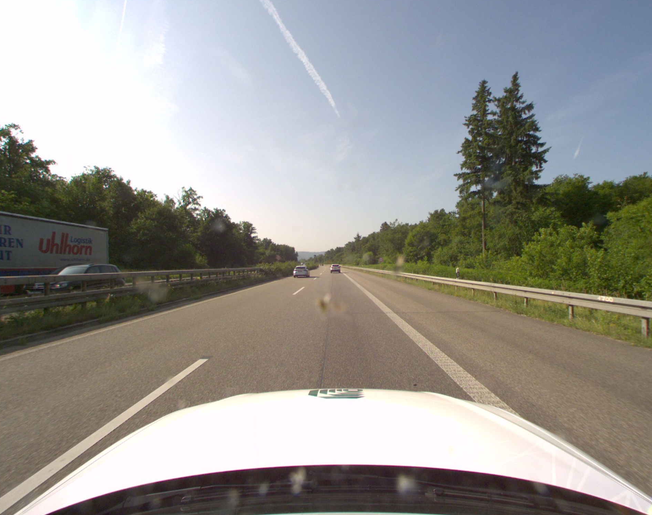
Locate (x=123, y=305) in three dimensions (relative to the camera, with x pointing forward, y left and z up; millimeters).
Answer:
(10888, 6564, -1551)

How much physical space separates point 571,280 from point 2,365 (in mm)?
17859

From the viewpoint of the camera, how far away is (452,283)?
16.6 meters

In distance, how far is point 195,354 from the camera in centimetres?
591

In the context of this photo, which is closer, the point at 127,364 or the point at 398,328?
the point at 127,364

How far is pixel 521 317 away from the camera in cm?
910

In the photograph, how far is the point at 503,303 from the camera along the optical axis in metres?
11.2

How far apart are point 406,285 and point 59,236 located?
20.8m

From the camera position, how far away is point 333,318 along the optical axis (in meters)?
9.49

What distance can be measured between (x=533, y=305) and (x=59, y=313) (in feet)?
46.1

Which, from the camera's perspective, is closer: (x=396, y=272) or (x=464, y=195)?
(x=396, y=272)

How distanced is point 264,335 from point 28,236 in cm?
1569

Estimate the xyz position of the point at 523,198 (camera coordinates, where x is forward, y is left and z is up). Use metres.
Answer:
(48.14, -28.80, 8.51)

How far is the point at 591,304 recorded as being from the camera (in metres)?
7.53

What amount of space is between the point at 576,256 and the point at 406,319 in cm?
1019

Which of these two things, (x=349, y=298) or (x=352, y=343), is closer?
(x=352, y=343)

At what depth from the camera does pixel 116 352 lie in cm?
611

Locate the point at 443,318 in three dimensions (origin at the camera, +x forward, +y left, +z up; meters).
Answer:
(9.10, -3.26, -1.68)

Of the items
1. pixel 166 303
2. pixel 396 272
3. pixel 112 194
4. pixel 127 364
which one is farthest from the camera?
pixel 112 194

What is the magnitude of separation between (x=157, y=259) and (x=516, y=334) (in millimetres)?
62969

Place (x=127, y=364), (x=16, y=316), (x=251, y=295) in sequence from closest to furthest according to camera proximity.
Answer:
1. (x=127, y=364)
2. (x=16, y=316)
3. (x=251, y=295)

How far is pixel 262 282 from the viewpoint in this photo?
30366mm

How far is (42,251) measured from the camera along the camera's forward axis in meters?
16.8
